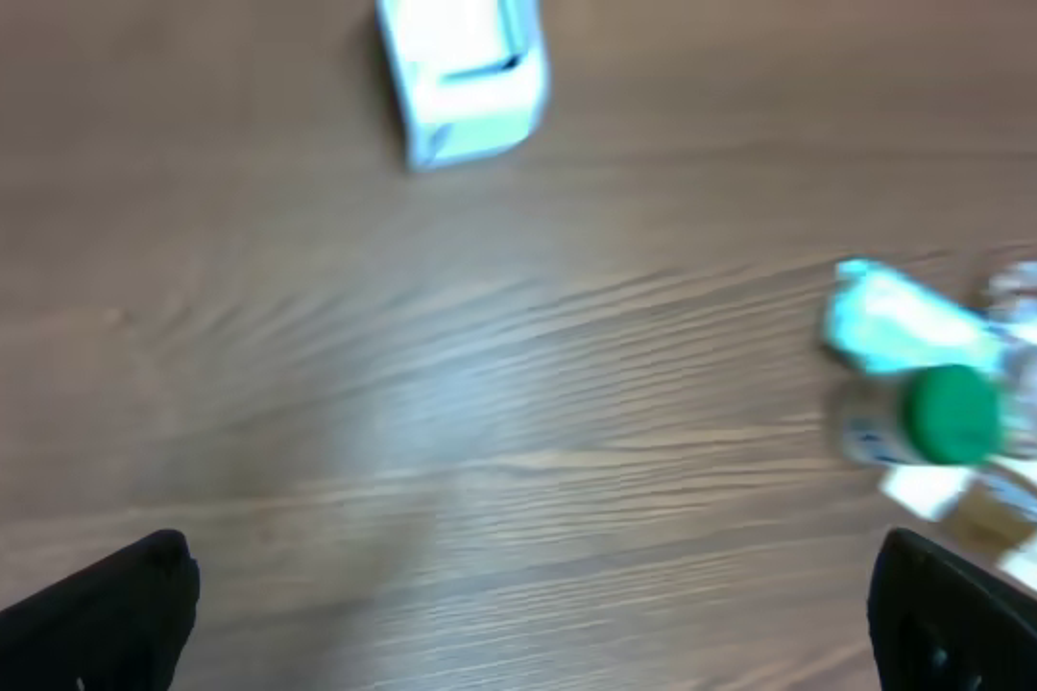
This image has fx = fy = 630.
### where is the green cap at x=951, y=396 relative to the green-lidded jar at x=916, y=415 in camera left/right, up/down, forward/back terms? Report lengths in millimetres. Count right and up and forward as positive. Answer in JSON.
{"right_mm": 26, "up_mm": 12, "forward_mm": 5}

### At a 100 mm opening, is the green-lidded jar narrow enough for the gripper fingers? Answer in JSON.
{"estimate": true}

